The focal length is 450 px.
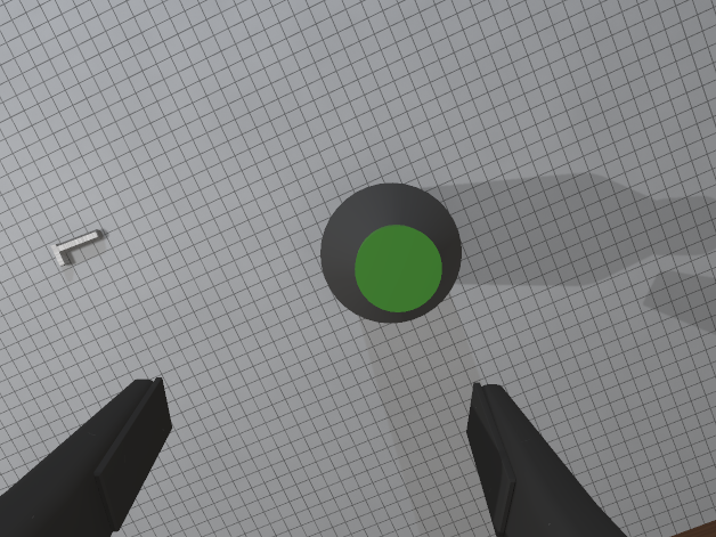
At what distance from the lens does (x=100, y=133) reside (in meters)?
0.314

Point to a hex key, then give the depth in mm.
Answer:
[73,245], 318 mm

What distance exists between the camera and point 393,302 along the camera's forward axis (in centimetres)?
15.7

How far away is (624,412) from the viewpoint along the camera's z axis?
33.3cm

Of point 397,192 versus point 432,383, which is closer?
point 397,192

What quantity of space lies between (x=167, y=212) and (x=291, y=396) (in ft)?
0.528

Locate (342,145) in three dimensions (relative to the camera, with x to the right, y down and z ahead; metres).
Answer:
(-0.011, -0.085, 0.311)

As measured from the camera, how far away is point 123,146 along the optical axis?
1.033ft

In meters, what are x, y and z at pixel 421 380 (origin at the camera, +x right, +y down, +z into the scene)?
(0.047, 0.083, 0.333)

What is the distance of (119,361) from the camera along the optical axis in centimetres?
33.6

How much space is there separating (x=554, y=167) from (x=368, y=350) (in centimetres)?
18.3

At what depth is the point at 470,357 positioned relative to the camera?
0.330m

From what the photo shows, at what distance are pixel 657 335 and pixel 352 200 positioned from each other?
0.866 ft

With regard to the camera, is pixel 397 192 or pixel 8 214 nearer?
pixel 397 192

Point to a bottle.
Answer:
(391,253)

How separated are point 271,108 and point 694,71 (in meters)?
0.284

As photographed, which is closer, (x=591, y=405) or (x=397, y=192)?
(x=397, y=192)

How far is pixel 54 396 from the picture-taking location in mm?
341

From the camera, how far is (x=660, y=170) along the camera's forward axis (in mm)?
309
